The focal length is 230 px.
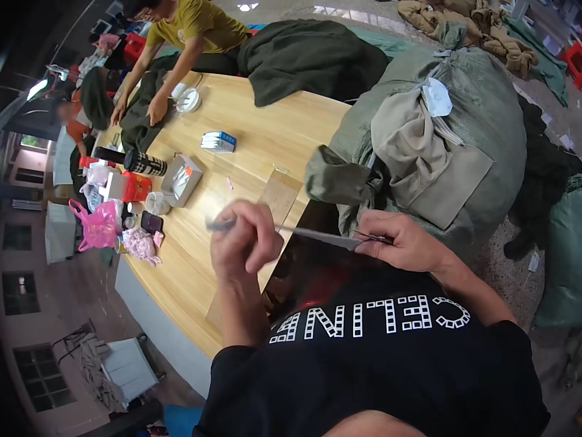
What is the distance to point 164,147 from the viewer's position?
0.84 metres

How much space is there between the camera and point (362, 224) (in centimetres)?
26.8

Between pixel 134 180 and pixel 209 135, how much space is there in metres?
0.41

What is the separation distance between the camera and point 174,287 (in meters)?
0.78

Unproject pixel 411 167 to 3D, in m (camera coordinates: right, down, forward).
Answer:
(0.213, -0.092, 0.354)

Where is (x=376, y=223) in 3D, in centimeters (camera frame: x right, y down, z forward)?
(9.8, 0.5, 24.7)

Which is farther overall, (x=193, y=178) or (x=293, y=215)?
(x=193, y=178)

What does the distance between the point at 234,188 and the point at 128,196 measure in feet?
1.68

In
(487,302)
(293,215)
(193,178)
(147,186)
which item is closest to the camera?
(487,302)

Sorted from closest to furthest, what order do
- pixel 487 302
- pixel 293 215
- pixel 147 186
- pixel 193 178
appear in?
pixel 487 302, pixel 293 215, pixel 193 178, pixel 147 186

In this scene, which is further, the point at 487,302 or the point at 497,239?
the point at 497,239

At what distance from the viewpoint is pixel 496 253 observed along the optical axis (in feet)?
2.93

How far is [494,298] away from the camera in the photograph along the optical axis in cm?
18.8

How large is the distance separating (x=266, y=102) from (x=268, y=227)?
0.60 metres

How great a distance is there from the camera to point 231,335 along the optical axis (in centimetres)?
32.1

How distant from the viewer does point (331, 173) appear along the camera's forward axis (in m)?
0.28

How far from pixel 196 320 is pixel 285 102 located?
83.1 centimetres

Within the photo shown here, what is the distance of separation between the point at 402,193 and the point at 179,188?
747 millimetres

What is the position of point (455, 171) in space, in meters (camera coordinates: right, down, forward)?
(0.287, -0.084, 0.312)

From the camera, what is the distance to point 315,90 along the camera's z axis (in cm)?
62.3

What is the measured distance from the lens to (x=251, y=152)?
2.199 feet

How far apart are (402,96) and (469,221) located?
263mm
